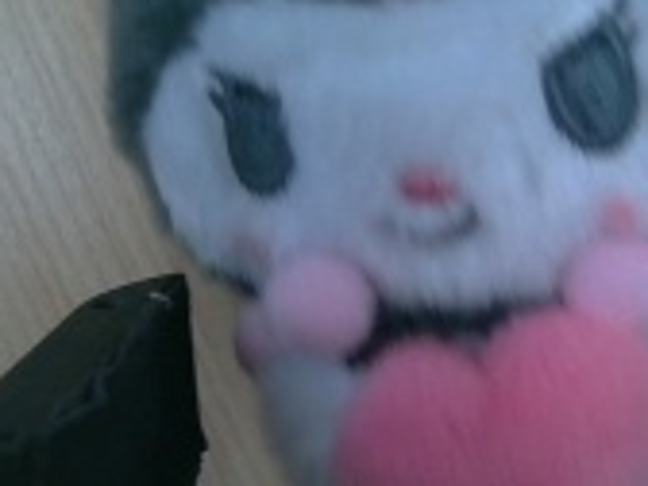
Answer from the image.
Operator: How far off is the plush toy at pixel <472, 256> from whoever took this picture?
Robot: 7.8 cm
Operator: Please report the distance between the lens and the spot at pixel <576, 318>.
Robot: 7.0 cm
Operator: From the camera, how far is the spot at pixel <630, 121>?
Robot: 7.5 cm
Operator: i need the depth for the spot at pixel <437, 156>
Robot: 7.7 cm
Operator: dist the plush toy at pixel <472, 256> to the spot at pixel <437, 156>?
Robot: 1.0 cm
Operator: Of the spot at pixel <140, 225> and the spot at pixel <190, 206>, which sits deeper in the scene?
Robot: The spot at pixel <140, 225>
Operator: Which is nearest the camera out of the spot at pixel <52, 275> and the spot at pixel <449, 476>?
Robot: The spot at pixel <449, 476>
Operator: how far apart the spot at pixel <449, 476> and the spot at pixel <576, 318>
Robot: 1.7 cm
